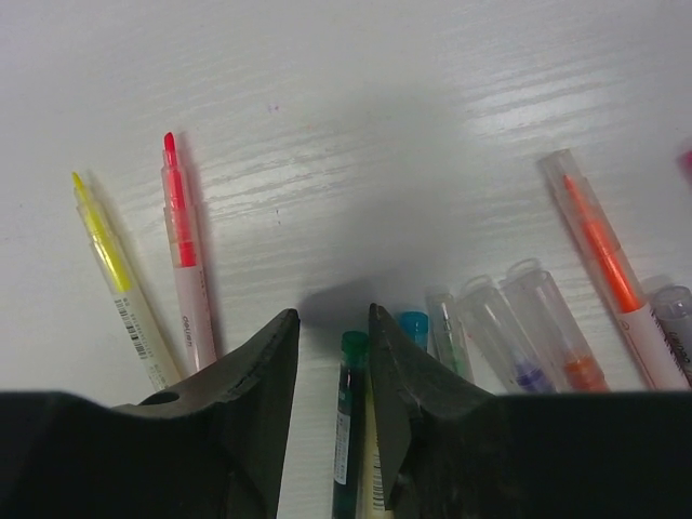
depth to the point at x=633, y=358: 5.3 in
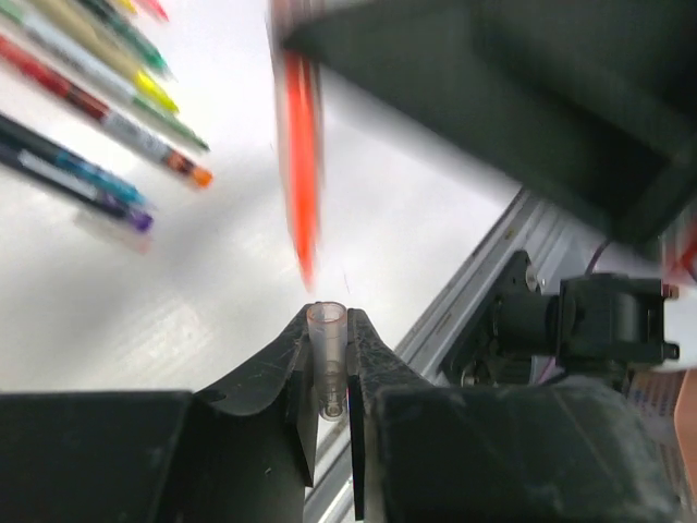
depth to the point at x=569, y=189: 3.6 in
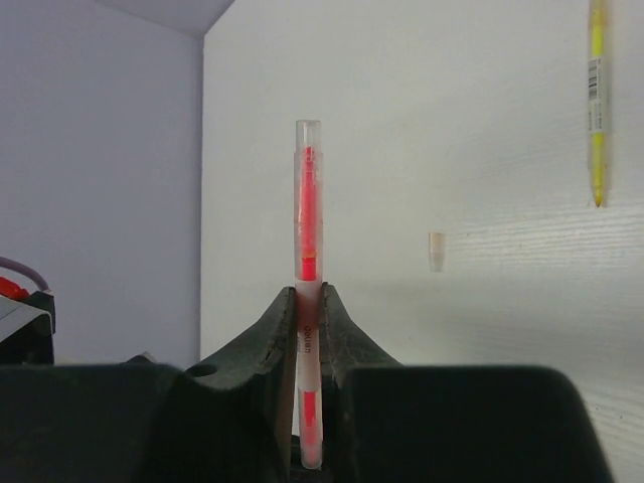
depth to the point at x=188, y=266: 30.0 in
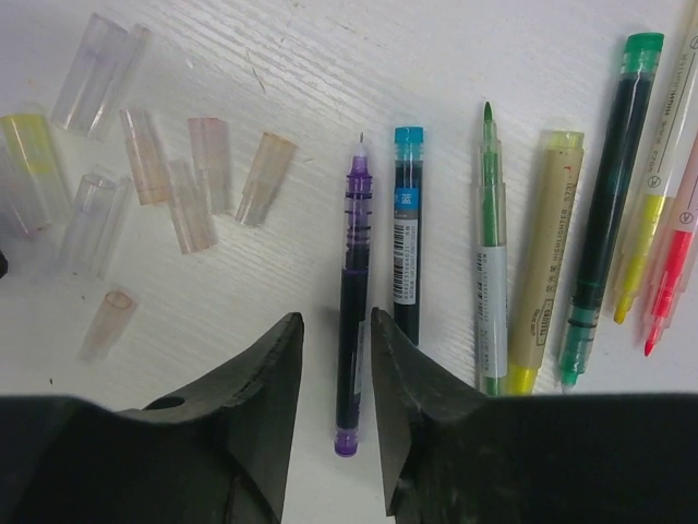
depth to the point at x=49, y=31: 5.7 in
